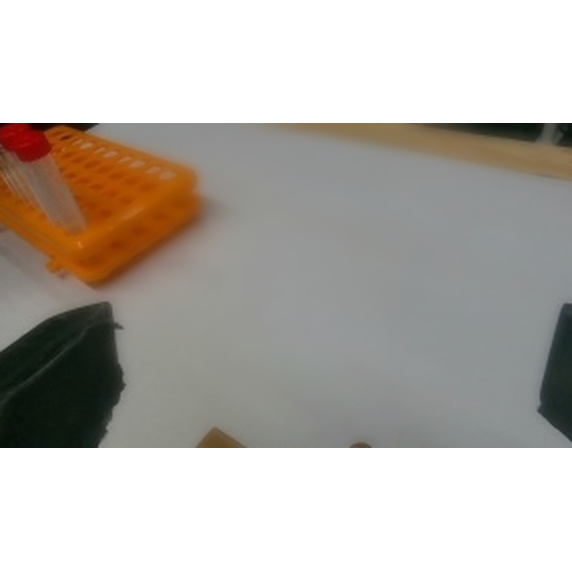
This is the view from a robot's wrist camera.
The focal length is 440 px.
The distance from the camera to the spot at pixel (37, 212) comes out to 34.9 cm.
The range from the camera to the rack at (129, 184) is 37.6 cm.
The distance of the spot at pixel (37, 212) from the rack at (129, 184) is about 7.6 cm.
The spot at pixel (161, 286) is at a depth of 33.6 cm.
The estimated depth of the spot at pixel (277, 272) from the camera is 32.9 cm.
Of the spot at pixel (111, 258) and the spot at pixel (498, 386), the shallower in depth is the spot at pixel (498, 386).
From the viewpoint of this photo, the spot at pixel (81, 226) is 31.8 cm away.
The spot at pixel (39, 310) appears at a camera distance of 33.4 cm.
